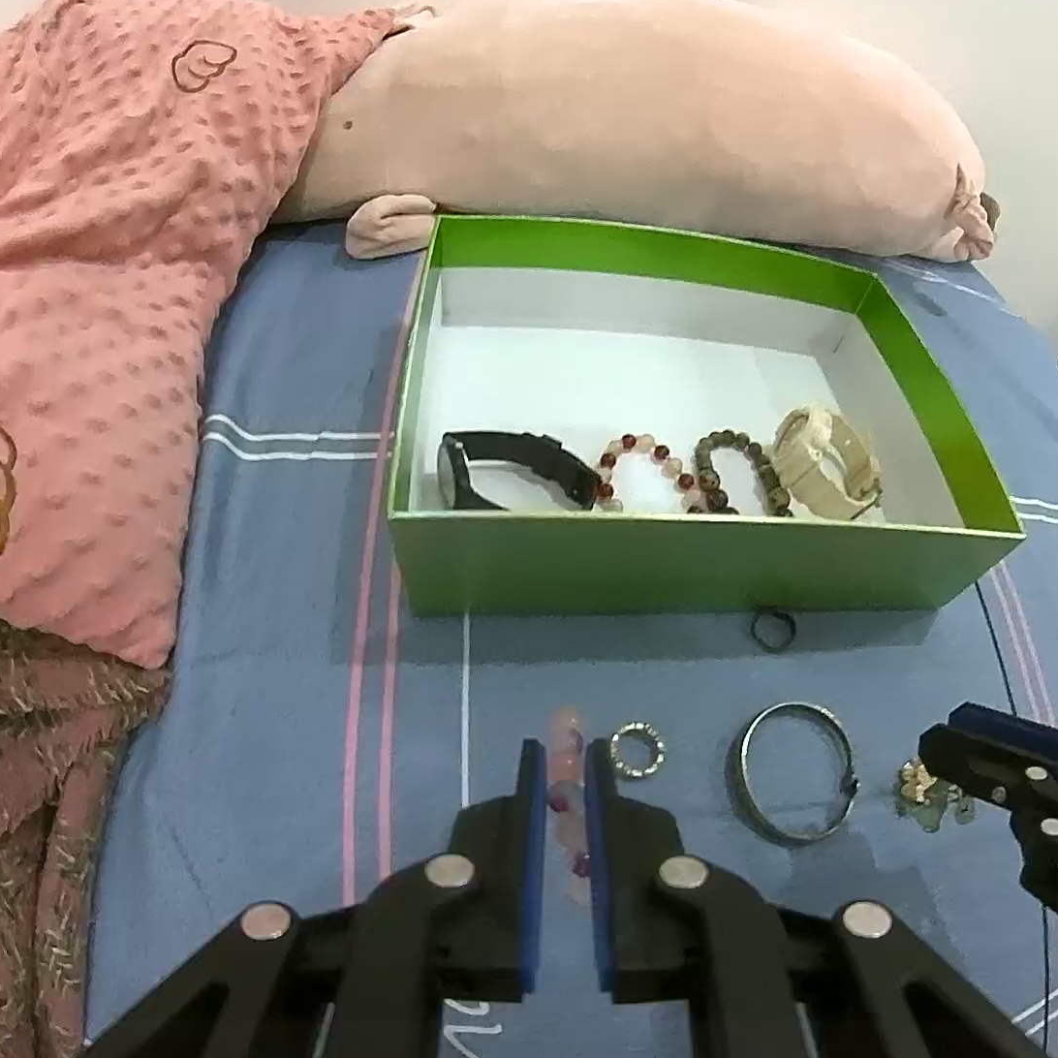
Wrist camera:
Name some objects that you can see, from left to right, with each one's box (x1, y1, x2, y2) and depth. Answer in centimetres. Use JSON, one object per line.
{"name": "green box", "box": [388, 216, 1023, 615], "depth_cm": 33.8}
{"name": "black wristwatch", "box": [437, 431, 601, 511], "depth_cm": 27.3}
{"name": "pink beaded bracelet", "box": [596, 433, 702, 513], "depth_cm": 29.2}
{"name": "brown beaded bracelet", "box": [694, 429, 793, 517], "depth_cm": 28.5}
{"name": "black ring", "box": [728, 701, 859, 847], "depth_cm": 22.6}
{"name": "beige wristwatch", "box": [771, 405, 882, 521], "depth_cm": 31.2}

